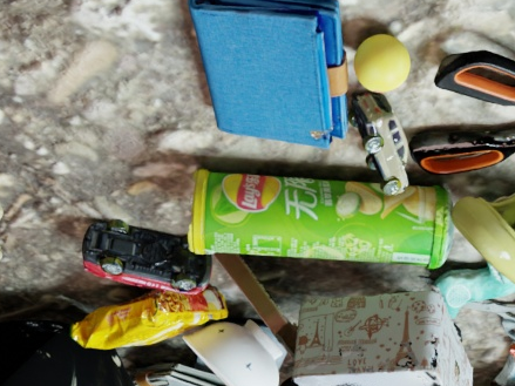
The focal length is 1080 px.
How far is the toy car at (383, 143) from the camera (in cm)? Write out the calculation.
Edges: (364, 91), (403, 192)
Actual size parallel to the image plane ~ 8.5 cm
Size in the image = sqrt((403 - 364)**2 + (192 - 91)**2) = 108 px
Distance = focal length * actual size / size in the image = 1080 * 8.5 / 108 = 85.0 cm
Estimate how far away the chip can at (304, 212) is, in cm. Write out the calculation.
Edges: (192, 211), (452, 229)
Actual size parallel to the image plane ~ 22.0 cm
Size in the image = sqrt((452 - 192)**2 + (229 - 211)**2) = 261 px
Distance = focal length * actual size / size in the image = 1080 * 22.0 / 261 = 91.0 cm
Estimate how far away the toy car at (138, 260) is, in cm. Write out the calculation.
Edges: (82, 242), (210, 273)
Actual size parallel to the image plane ~ 12.2 cm
Size in the image = sqrt((210 - 82)**2 + (273 - 242)**2) = 132 px
Distance = focal length * actual size / size in the image = 1080 * 12.2 / 132 = 99.8 cm
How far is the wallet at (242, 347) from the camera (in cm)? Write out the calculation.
Edges: (190, 348), (288, 350)
Actual size parallel to the image plane ~ 10.8 cm
Size in the image = sqrt((288 - 190)**2 + (350 - 348)**2) = 98 px
Distance = focal length * actual size / size in the image = 1080 * 10.8 / 98 = 119.0 cm
